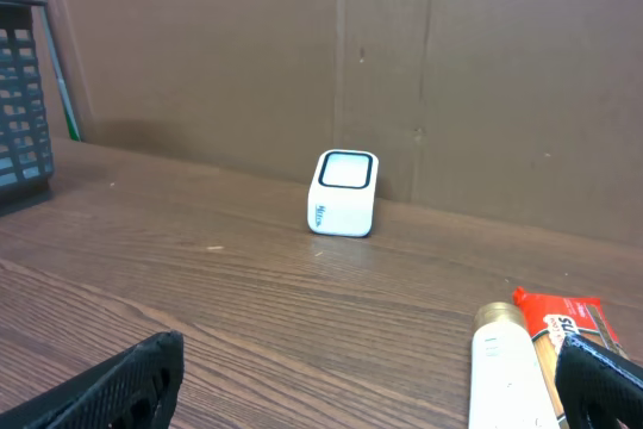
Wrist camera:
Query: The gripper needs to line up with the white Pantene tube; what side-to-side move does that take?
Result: right 9.3 cm
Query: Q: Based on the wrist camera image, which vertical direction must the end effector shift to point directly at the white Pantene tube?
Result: down
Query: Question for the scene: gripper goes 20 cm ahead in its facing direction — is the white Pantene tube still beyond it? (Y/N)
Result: N
